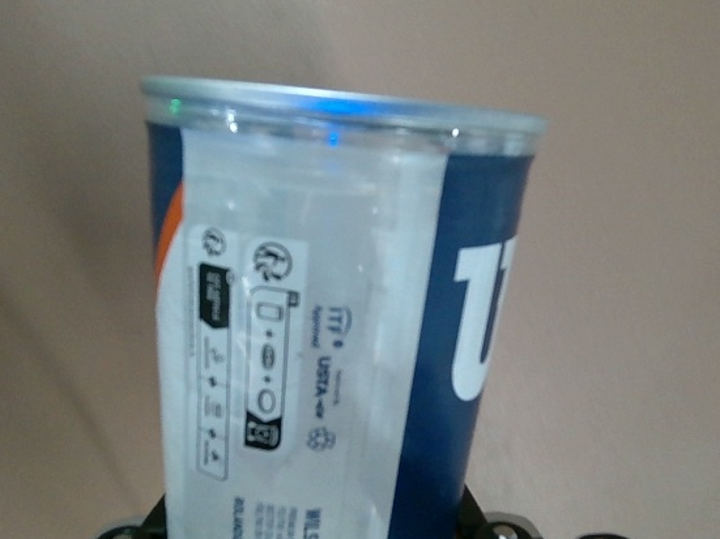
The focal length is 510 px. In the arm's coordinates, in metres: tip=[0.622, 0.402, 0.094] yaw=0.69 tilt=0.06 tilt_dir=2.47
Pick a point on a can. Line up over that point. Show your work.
Can: at (333, 356)
Where the gripper would land: (334, 402)
Error right in the image ≈ 0.008 m
Error up in the image ≈ 0.053 m
Image right, in the arm's axes = (cos(yaw), sin(yaw)) = (cos(0.69), sin(0.69)) = (0.771, 0.637)
Image up, in the arm's axes = (-sin(yaw), cos(yaw)) = (-0.637, 0.771)
Move = error right · image right + error up · image up = 0.008 · (0.771, 0.637) + 0.053 · (-0.637, 0.771) = (-0.028, 0.046) m
New position = tip + move = (0.622, 0.402) + (-0.028, 0.046) = (0.594, 0.448) m
Distance to move = √((-0.028)² + 0.046²) = 0.054 m
Already lined up (within 0.02 m)? 0.054 ≥ 0.02, so no
